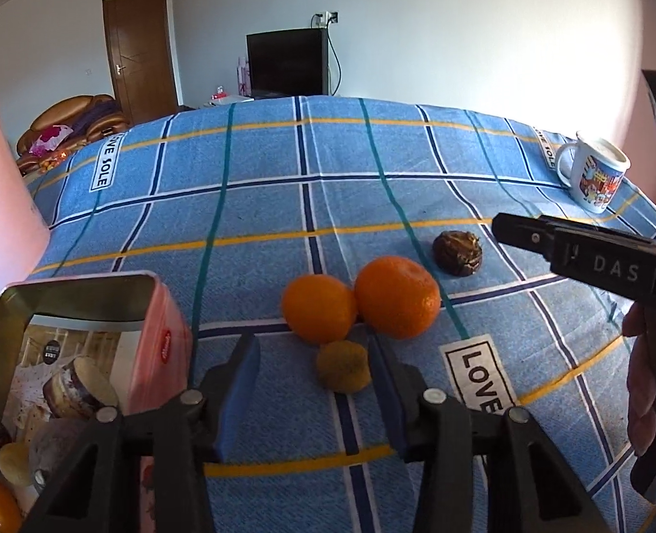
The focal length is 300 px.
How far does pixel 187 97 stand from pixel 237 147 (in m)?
4.04

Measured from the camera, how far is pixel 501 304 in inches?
6.89

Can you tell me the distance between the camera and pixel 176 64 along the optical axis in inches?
116.37

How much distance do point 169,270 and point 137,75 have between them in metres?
4.29

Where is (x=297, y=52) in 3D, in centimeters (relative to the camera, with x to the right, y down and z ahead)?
(-14.9, -117.1, 128.8)

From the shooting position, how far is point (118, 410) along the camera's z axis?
0.06 m

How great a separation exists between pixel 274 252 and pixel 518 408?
176 mm

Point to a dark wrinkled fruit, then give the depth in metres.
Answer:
(458,253), 0.185 metres

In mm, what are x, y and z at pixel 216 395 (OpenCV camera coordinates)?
(-32, 38, 75)

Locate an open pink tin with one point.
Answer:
[58, 303]

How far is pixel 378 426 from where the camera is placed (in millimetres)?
121

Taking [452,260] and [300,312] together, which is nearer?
[300,312]

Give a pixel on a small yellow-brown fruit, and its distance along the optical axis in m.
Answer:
[343,365], 0.126 m

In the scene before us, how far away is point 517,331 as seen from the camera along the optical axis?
6.26 inches

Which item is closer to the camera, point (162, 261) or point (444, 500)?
point (444, 500)

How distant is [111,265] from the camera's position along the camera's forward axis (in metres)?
0.19

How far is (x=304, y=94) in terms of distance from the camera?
144.4 centimetres

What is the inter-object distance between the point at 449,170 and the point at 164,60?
439.8 centimetres

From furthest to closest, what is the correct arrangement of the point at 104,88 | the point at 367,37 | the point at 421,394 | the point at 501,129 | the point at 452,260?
1. the point at 104,88
2. the point at 367,37
3. the point at 501,129
4. the point at 452,260
5. the point at 421,394

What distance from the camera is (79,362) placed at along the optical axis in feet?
0.33
